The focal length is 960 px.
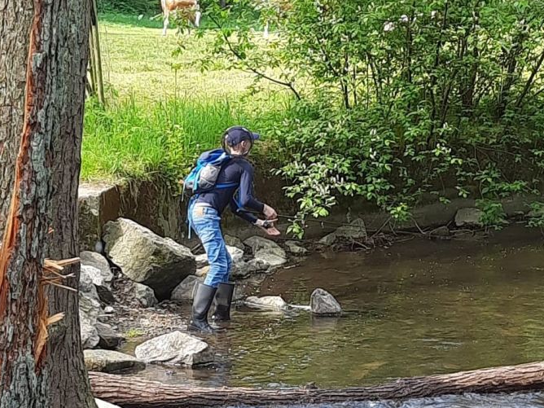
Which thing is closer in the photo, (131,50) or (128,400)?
(128,400)

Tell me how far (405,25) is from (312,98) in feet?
5.37

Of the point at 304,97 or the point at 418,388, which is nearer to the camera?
the point at 418,388

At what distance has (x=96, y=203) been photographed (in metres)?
10.3

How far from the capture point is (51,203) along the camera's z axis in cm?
354

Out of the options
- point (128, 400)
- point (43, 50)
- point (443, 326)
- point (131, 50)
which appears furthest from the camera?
point (131, 50)

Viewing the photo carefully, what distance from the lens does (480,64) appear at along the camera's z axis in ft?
41.4

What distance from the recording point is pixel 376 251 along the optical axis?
1275 cm

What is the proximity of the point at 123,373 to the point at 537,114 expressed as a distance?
26.1ft

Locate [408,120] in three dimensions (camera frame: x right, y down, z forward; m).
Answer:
(1.74, -1.06, 12.27)

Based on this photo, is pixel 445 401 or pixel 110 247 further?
pixel 110 247

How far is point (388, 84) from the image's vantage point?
1272 cm

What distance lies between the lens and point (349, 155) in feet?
40.8

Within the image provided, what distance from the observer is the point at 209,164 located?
31.1ft

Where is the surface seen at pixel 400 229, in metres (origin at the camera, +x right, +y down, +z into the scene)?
(1.81, 0.36, 13.53)

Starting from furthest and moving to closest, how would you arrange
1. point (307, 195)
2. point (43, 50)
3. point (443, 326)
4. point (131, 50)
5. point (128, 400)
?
point (131, 50) > point (307, 195) > point (443, 326) > point (128, 400) > point (43, 50)

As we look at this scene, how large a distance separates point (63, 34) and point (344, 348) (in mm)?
5606

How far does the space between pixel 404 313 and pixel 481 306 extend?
0.89 meters

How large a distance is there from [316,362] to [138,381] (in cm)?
190

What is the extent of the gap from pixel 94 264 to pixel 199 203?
1377 millimetres

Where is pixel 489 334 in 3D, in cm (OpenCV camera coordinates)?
(207, 124, 911)

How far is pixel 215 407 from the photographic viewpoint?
6988 mm

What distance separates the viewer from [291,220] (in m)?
12.8
